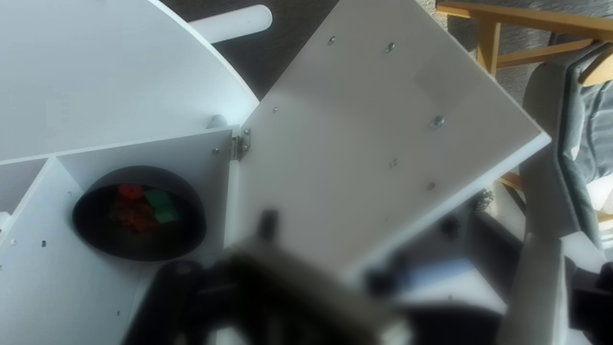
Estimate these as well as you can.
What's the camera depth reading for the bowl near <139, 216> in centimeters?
53.0
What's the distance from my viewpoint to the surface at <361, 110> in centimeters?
26.6
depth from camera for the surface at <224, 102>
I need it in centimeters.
54.2
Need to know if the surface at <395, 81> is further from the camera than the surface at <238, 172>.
Nope
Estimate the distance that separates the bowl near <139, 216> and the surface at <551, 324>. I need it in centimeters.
54.9
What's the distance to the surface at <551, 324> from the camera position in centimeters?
7.7
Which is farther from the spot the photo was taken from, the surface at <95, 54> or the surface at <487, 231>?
surface at <95, 54>
